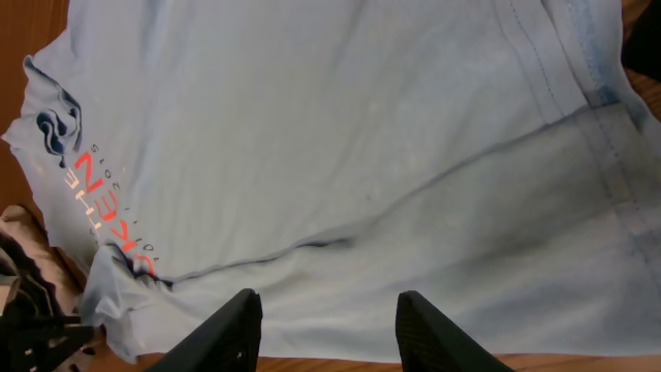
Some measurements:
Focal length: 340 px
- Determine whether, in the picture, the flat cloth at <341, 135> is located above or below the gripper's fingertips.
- above
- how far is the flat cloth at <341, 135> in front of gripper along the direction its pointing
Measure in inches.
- 5.1 in
